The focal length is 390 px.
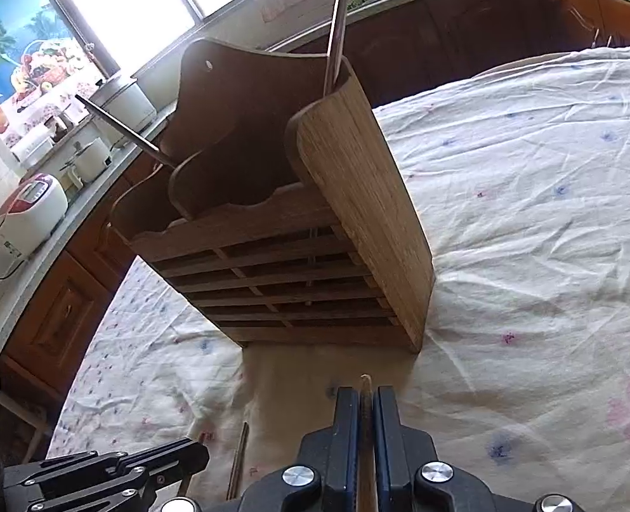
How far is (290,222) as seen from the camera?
158mm

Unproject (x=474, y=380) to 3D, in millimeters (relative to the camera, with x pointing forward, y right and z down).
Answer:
(172, 78, 60)

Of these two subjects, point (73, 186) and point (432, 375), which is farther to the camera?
point (73, 186)

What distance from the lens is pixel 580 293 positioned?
0.559 feet

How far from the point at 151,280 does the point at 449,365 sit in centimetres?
38.9

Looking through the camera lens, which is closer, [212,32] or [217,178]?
[217,178]

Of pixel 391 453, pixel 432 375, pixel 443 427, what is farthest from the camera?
pixel 432 375

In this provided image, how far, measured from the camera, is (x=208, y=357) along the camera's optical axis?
0.29m

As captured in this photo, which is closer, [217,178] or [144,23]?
[217,178]

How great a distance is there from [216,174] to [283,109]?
1.83 inches

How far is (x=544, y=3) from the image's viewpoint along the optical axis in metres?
0.84

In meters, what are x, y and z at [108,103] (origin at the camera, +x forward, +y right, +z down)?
(1.464, -0.924, -0.687)

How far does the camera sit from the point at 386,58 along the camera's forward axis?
1.15 m

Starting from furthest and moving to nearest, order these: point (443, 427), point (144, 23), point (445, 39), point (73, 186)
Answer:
1. point (144, 23)
2. point (73, 186)
3. point (445, 39)
4. point (443, 427)

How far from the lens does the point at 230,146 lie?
194mm

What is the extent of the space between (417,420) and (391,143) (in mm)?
289

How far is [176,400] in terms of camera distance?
0.907 ft

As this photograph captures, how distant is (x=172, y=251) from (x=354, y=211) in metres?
0.11

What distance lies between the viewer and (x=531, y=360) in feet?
0.54

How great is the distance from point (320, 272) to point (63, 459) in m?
0.20

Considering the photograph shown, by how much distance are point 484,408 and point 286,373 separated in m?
0.13

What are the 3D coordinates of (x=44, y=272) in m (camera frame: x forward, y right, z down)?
(0.908, -0.765, 0.023)

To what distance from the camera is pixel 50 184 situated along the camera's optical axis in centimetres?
111.4
